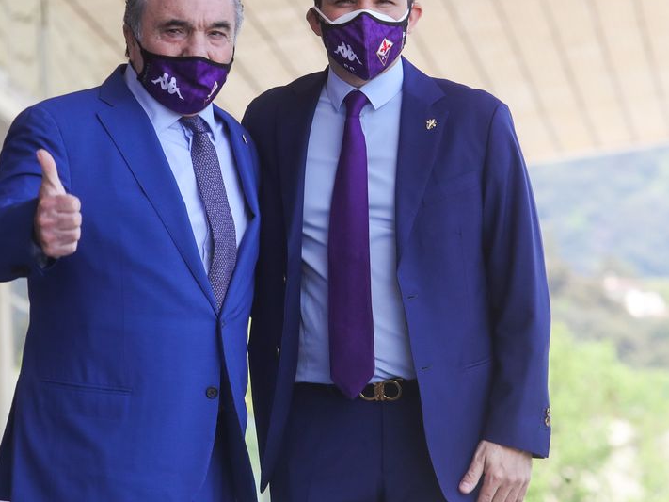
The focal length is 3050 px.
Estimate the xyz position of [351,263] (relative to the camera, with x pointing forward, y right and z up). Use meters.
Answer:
(5.92, 0.03, -0.02)

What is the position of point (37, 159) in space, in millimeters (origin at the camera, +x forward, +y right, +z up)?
(5425, -529, 162)

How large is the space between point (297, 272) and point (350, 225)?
150 mm

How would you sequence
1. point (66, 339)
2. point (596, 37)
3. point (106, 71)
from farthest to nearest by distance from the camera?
point (596, 37), point (106, 71), point (66, 339)

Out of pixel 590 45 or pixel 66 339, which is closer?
pixel 66 339

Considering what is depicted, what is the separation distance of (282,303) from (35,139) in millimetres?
804

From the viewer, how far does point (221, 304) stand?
5706 millimetres

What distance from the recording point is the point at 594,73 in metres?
40.7

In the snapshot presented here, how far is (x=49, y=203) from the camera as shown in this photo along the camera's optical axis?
16.3 feet

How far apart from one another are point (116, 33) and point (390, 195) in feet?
84.7

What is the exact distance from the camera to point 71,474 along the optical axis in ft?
17.7

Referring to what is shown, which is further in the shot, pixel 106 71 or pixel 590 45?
pixel 590 45

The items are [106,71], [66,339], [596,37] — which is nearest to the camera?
[66,339]

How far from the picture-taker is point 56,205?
496 cm

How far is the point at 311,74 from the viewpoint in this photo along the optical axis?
269 inches

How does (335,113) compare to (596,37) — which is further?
(596,37)

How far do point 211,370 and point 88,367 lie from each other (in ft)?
0.89

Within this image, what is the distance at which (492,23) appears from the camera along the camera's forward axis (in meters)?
35.9

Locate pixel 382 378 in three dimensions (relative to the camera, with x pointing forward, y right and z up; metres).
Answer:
(5.96, 0.09, -0.25)

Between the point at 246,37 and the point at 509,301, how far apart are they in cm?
2876

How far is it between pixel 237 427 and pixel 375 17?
0.88m

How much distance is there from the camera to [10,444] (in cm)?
552

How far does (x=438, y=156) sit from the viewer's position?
240 inches
